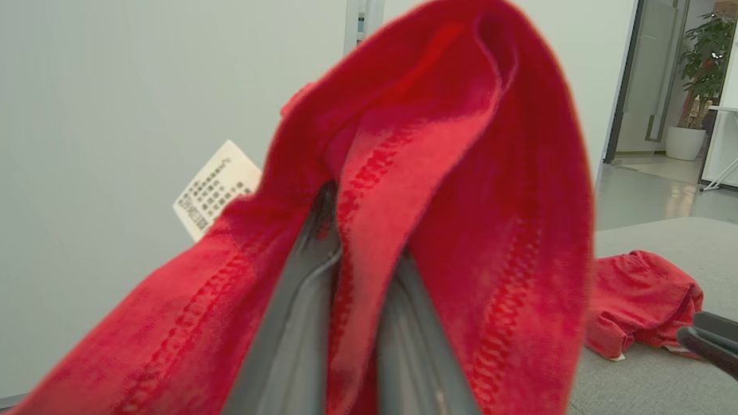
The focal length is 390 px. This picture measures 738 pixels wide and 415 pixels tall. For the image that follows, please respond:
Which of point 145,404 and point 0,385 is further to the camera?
point 0,385

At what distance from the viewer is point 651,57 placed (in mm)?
4028

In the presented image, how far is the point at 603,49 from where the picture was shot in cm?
119.5

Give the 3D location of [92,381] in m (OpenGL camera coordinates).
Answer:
(-0.051, -0.032, -0.069)

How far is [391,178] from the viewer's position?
2.98 inches

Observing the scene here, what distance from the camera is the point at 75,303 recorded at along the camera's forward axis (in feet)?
2.13

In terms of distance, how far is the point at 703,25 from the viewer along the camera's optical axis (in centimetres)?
390.4

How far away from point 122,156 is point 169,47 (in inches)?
7.91

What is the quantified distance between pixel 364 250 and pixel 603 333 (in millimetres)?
507

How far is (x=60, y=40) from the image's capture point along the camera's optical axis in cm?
52.0

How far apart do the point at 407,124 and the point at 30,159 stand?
0.71 meters

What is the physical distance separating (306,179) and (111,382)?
0.06 m

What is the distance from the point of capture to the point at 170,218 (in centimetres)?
68.9

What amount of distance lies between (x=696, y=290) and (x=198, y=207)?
60.0 centimetres

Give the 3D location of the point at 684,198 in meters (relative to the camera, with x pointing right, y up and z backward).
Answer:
(2.413, 0.073, -3.093)

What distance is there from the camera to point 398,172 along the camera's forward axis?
76 mm

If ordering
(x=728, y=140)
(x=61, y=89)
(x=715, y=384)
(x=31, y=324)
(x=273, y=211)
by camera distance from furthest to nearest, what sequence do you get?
(x=728, y=140) > (x=31, y=324) > (x=61, y=89) > (x=715, y=384) > (x=273, y=211)

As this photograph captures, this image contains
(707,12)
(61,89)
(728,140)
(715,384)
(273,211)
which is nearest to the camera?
(273,211)

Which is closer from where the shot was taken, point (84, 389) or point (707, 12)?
point (84, 389)

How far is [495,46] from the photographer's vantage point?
3.06 inches

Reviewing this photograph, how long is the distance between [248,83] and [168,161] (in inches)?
7.98

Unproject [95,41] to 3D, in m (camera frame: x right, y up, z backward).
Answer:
(-0.423, 0.256, -0.545)

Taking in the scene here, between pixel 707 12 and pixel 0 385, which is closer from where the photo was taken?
pixel 0 385
